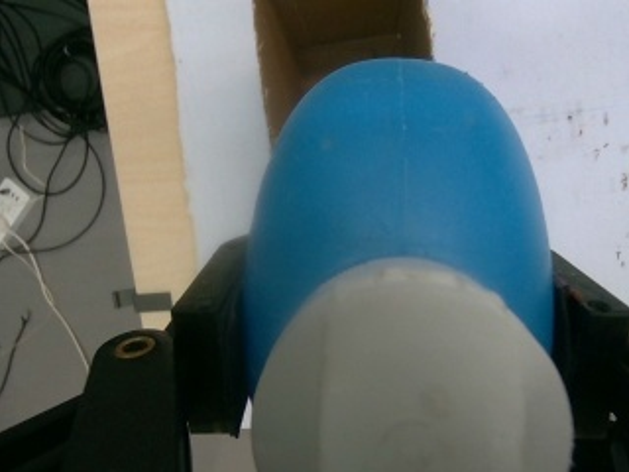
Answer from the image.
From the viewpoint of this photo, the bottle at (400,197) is 7 cm away.
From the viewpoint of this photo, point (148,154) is 46 cm away.
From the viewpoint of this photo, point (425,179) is 7 cm away.
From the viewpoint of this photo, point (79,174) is 117 cm away.
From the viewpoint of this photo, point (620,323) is 7 cm away.
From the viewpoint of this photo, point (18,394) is 133 cm away.
